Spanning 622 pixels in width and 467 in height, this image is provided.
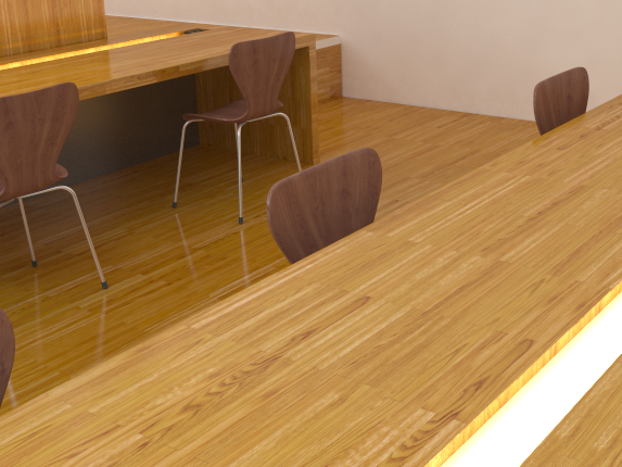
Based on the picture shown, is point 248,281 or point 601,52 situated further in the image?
point 601,52

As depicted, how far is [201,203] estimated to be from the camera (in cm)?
400

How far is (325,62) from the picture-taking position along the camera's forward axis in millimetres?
5663

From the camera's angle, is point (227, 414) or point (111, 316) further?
point (111, 316)

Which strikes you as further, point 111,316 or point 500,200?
point 111,316

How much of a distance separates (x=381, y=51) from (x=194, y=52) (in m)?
1.94

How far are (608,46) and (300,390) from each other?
3936mm

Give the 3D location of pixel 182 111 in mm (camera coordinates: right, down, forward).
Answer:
(-630, -603, 4761)

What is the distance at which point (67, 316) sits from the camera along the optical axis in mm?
3014

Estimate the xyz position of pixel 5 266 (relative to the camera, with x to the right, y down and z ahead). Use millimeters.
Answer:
(-1060, 113, 3426)

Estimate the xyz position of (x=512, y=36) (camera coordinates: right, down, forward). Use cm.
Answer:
(108, -105, 506)

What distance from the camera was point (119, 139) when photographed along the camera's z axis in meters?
4.47

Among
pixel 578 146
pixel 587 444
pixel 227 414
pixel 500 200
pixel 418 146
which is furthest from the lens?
pixel 418 146

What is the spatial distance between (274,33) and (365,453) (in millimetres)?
3410

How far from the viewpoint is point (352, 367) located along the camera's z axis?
136cm

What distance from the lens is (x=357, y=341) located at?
4.72ft

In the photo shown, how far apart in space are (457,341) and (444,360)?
61 millimetres

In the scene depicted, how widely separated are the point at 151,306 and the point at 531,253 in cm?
161

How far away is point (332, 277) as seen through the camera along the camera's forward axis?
167 centimetres

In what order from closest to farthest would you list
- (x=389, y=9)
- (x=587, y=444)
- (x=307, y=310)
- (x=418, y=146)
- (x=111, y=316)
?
1. (x=587, y=444)
2. (x=307, y=310)
3. (x=111, y=316)
4. (x=418, y=146)
5. (x=389, y=9)

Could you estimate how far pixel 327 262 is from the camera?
5.69 ft

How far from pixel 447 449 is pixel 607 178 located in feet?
3.77

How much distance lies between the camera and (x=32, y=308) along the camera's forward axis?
10.1 feet
